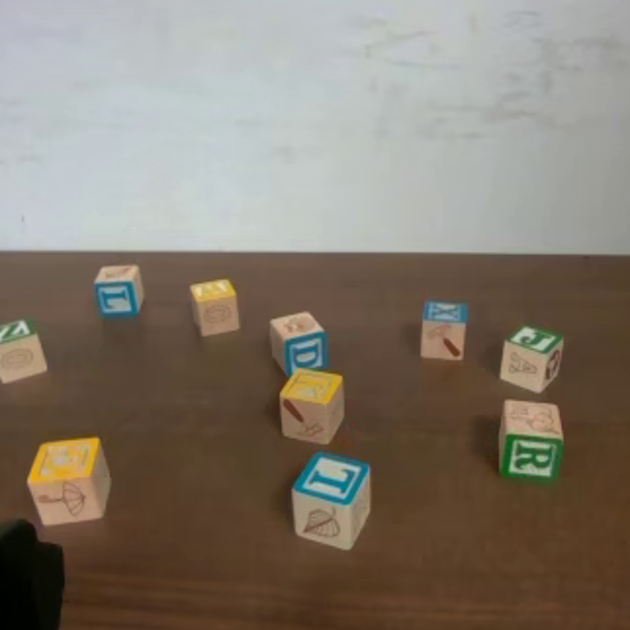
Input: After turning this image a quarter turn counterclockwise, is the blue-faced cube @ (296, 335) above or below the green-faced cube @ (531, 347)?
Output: below
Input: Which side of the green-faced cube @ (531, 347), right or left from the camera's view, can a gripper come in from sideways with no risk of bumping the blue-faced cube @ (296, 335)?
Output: right
